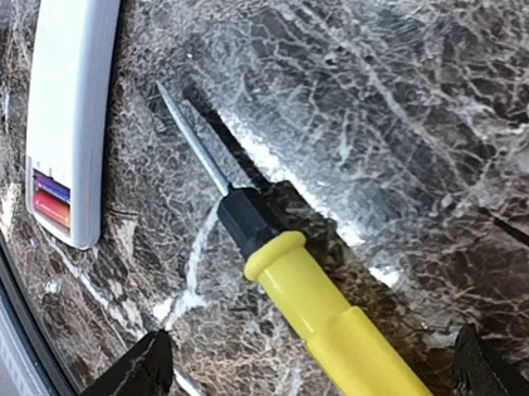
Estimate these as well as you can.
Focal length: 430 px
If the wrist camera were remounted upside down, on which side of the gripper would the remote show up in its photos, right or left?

right

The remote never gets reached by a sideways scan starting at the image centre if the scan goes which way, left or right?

right

